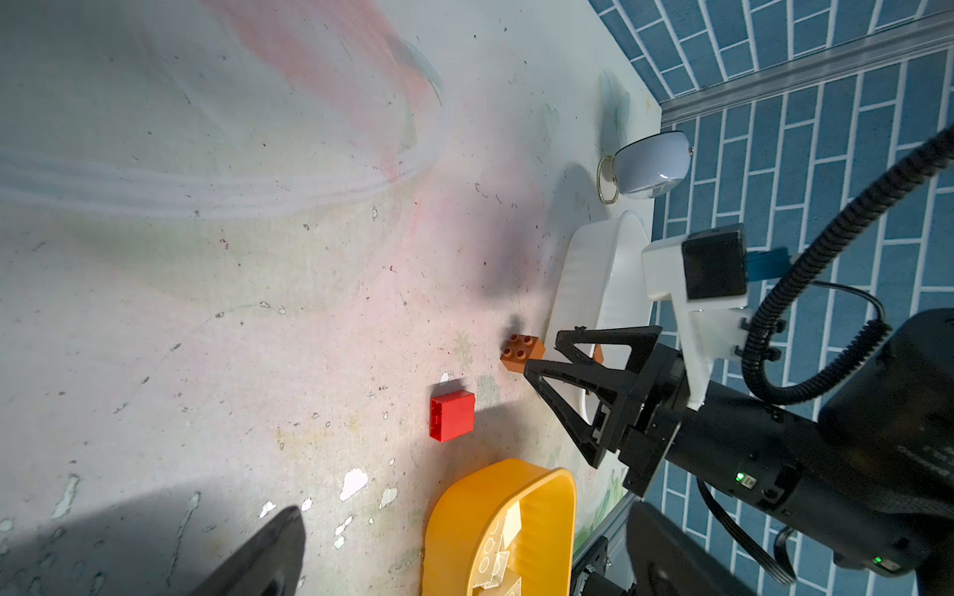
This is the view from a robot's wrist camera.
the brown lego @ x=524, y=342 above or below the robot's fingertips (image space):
Above
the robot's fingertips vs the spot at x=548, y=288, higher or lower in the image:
Lower
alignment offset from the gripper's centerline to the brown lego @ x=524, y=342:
Right 2.5in, down 3.1in
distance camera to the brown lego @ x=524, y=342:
13.3in
